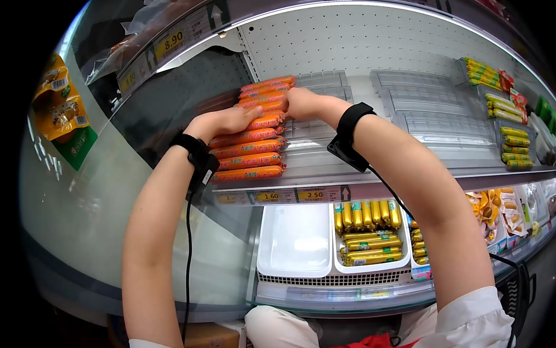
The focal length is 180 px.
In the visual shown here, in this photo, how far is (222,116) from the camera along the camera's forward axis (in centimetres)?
27.1

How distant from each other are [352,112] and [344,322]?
0.83 meters

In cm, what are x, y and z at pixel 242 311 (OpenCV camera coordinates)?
(-10.9, 37.3, 39.1)

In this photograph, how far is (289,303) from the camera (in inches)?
17.12

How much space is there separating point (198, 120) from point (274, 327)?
446mm

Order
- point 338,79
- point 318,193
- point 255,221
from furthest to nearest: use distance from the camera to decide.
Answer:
point 255,221 > point 338,79 > point 318,193

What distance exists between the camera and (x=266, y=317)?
1.078ft

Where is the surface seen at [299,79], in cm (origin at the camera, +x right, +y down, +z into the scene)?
(5.8, -28.5, 49.6)

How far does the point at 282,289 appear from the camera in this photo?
0.48 metres

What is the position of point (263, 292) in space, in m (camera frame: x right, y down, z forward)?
(-0.056, 0.371, 0.489)

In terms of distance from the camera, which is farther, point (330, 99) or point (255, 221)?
point (255, 221)

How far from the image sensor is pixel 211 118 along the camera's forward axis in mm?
254

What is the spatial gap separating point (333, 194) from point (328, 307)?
1.151 feet

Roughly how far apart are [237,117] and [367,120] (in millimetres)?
209

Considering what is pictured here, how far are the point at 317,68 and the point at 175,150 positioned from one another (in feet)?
1.80

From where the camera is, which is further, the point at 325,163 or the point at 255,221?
the point at 255,221

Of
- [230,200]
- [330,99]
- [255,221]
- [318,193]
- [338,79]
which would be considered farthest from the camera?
[255,221]

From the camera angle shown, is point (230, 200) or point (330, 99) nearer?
point (330, 99)

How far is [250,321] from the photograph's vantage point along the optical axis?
33.1 centimetres

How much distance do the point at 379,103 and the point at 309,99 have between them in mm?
287

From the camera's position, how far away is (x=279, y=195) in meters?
0.33

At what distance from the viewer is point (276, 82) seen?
0.46 meters

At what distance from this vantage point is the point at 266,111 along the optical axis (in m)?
0.41
